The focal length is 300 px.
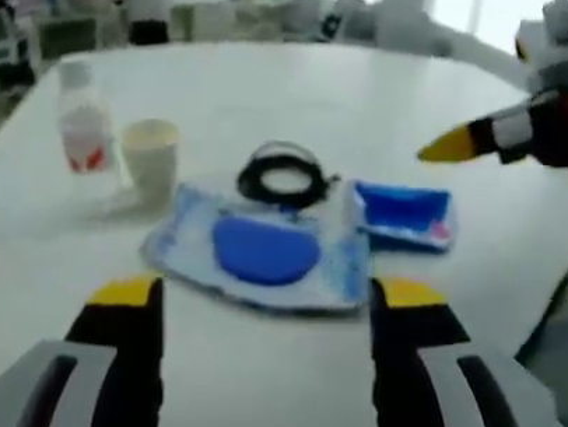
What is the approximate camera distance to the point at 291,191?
376 millimetres

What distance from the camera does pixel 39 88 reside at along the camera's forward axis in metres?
0.52

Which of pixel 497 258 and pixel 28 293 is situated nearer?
pixel 28 293

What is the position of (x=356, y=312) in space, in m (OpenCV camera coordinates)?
(0.066, 0.093, 0.260)

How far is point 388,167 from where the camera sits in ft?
1.47

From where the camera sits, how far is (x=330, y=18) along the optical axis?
2253 mm

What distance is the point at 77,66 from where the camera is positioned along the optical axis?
0.19 m

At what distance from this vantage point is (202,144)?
43.0 centimetres

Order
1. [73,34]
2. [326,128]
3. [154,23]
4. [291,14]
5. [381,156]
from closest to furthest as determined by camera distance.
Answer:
[381,156]
[326,128]
[73,34]
[154,23]
[291,14]

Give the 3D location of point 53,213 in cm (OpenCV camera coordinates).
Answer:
(-27.1, 1.4, 27.8)

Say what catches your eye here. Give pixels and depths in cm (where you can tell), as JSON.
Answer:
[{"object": "paper cup", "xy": [150, 156], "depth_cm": 27.2}, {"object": "water bottle", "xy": [86, 132]}]

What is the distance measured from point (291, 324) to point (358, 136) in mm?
378

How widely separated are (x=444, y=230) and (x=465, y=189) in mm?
148

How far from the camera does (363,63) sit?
0.96 metres

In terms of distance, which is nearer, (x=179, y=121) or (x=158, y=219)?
(x=158, y=219)

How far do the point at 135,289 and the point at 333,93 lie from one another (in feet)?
2.22

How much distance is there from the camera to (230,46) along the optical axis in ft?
3.00

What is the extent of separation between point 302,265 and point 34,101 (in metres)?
0.68
